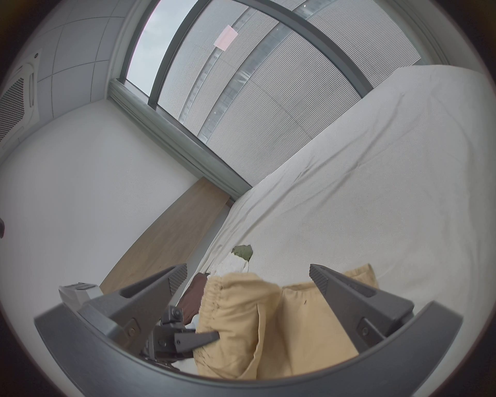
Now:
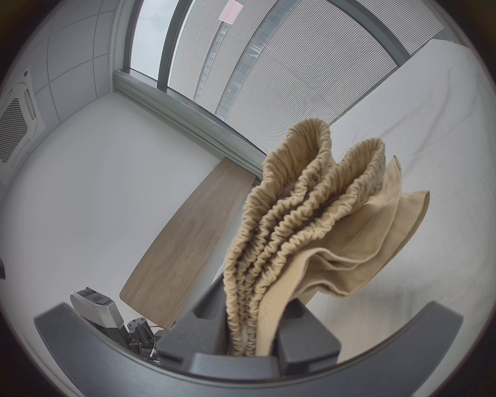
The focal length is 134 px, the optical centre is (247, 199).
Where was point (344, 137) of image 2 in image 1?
[302, 163]
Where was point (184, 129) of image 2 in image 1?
[168, 146]
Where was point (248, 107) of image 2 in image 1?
[227, 133]
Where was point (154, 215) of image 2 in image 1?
[131, 224]
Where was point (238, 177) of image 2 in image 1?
[213, 195]
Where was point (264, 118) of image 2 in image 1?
[240, 144]
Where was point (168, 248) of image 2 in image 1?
[142, 257]
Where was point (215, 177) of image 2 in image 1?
[192, 194]
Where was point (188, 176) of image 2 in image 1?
[167, 191]
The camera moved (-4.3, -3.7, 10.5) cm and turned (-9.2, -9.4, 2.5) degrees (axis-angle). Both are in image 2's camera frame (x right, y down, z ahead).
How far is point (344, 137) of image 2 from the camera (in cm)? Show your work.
In image 1: (302, 163)
Lens distortion: too large to triangulate
Depth ≈ 51.3 cm
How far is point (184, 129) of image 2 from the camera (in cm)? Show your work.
In image 1: (168, 146)
Lens distortion: too large to triangulate
Depth ≈ 121.2 cm
